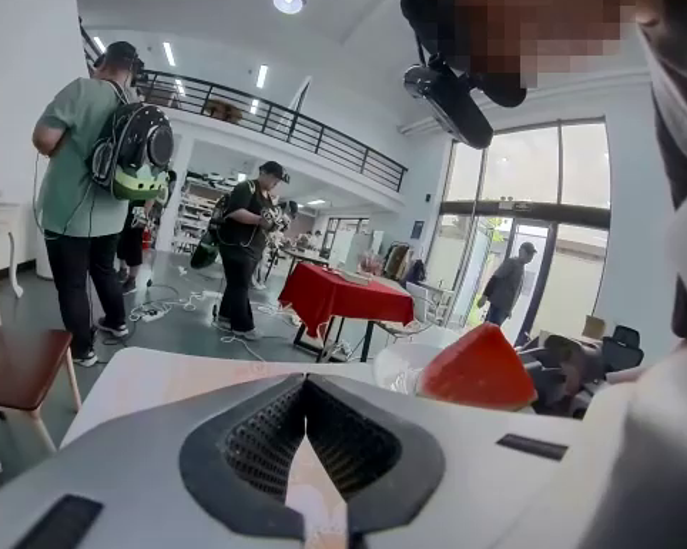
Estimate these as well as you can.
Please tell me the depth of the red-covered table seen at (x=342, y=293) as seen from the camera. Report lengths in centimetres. About 132.8 centimetres from the camera.
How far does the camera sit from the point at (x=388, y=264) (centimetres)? I'd estimate 520.7 centimetres.
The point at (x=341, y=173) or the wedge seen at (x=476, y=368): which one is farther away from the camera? It would be the point at (x=341, y=173).
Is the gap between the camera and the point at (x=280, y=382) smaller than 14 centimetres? yes
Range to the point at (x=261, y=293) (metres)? It's roughly 3.003 metres from the lens.
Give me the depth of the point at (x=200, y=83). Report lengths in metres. 2.931 metres, roughly.
